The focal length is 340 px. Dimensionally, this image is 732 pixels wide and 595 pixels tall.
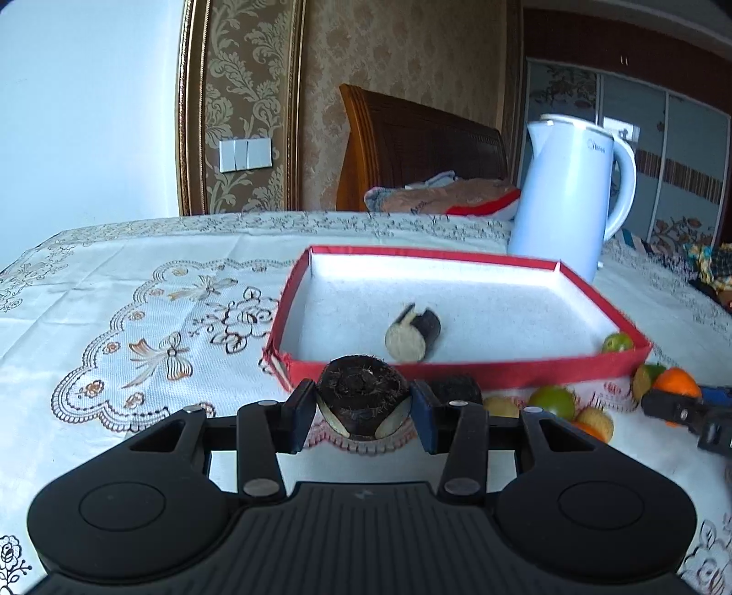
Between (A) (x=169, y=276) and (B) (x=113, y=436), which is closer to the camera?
(B) (x=113, y=436)

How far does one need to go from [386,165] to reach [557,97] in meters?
2.90

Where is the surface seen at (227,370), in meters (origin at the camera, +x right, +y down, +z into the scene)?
(-0.098, 0.048, 0.232)

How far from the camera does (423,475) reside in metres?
0.17

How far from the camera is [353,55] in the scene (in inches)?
42.79

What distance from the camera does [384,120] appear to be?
1.23 metres

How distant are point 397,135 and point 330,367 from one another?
1.37 meters

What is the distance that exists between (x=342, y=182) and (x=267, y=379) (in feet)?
3.75

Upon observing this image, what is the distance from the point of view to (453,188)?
1.41m

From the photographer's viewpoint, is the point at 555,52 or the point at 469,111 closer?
the point at 469,111

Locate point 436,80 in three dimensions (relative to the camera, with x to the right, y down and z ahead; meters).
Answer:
(0.401, -1.222, 1.555)

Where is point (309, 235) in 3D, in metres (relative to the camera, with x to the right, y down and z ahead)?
(-0.080, -0.102, 0.500)

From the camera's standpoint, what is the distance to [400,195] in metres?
1.17

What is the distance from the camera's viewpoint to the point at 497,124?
2.38 meters

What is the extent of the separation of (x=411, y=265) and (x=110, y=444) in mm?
333

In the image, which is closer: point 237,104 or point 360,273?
point 360,273

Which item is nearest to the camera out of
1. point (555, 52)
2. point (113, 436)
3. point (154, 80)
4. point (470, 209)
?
point (113, 436)

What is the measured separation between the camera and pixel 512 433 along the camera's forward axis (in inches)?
3.58

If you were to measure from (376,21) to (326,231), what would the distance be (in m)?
1.23

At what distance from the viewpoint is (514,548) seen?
0.137 ft

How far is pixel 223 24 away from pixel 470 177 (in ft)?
5.34

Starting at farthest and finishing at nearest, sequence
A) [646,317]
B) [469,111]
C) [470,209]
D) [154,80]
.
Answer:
[469,111] → [470,209] → [154,80] → [646,317]

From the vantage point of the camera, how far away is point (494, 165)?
2251 mm
